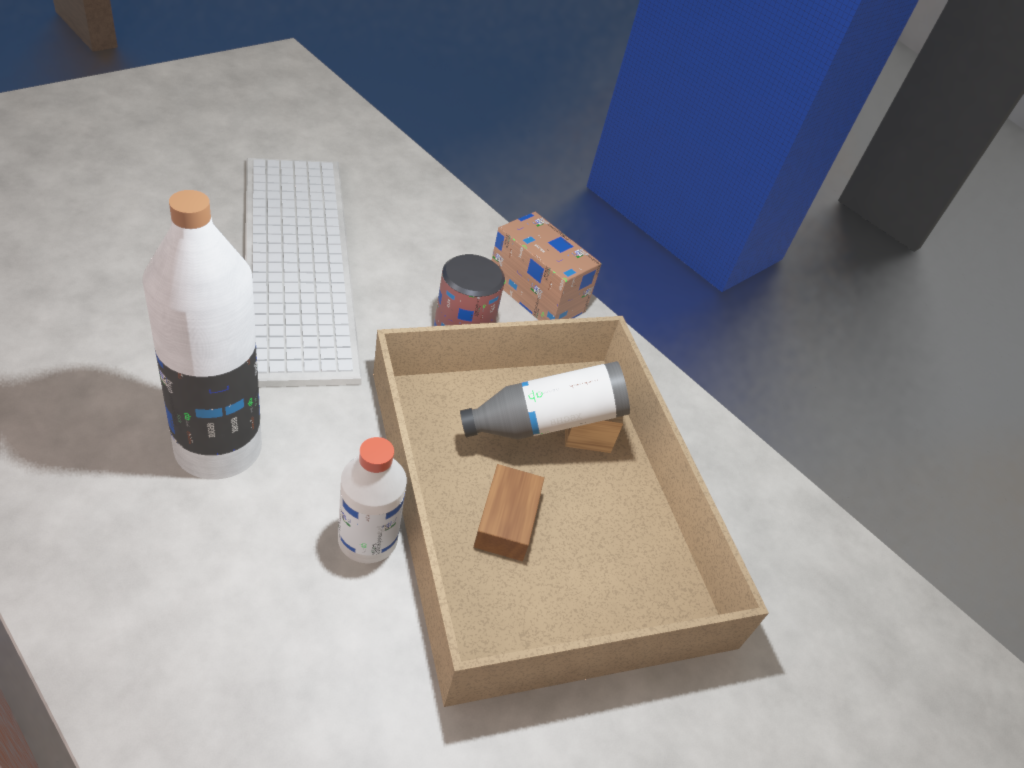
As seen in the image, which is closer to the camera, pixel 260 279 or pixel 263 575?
pixel 263 575

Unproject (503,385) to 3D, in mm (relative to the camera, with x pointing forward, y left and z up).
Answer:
(1016, 10, -2)

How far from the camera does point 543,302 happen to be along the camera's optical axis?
1087mm

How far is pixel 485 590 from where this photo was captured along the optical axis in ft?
2.710

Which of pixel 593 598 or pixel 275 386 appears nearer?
pixel 593 598

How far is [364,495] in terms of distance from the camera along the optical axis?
0.752 m

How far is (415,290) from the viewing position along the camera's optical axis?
1.107 m

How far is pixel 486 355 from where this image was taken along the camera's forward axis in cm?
101.0

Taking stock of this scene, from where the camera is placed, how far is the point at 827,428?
1971 mm

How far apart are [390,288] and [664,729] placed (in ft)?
2.054

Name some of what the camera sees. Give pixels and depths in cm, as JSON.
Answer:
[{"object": "can", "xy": [469, 291], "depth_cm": 95.9}]

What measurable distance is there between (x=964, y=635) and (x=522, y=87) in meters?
2.334

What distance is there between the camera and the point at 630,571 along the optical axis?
0.871 metres

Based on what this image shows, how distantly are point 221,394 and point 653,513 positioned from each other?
1.534ft

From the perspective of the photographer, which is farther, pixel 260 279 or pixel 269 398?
pixel 260 279

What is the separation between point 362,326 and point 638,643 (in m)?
0.515

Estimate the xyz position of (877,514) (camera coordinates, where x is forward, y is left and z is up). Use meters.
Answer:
(1.819, -0.787, -0.281)

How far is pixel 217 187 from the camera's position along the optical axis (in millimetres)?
1178
